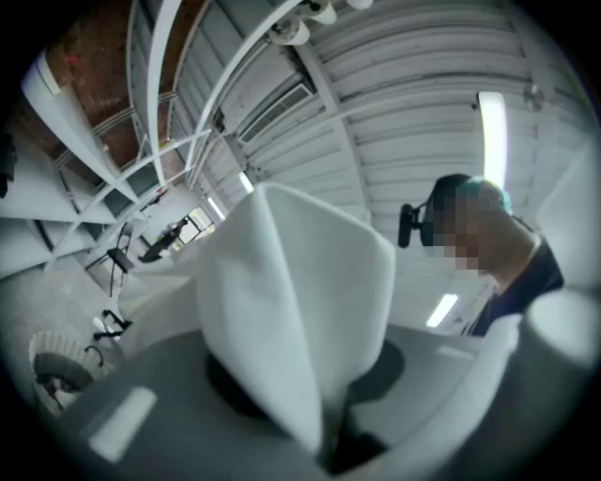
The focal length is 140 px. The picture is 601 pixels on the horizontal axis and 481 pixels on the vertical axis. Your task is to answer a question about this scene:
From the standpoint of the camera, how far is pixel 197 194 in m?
4.498

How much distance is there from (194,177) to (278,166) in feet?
9.537

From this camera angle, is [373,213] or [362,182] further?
[373,213]

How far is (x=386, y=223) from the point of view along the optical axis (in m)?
1.676

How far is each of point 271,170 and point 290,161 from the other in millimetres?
456

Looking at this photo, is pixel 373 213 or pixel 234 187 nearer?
pixel 373 213

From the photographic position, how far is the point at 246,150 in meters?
2.142

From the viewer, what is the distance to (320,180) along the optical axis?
1.840 metres

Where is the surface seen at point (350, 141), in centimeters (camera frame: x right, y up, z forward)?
(45.5, 93.5, 114.0)

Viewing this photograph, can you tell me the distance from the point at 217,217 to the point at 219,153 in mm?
3287

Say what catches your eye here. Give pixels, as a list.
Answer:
- white cloth (301, 309)

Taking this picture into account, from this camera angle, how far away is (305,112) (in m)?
1.261

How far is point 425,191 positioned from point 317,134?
132.6 centimetres

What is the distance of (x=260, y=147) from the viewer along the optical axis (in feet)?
6.338

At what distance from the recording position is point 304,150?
1.638 meters

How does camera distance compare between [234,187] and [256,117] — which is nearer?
[256,117]

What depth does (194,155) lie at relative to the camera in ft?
7.618

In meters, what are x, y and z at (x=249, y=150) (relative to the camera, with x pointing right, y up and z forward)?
(-0.907, 1.533, 2.105)
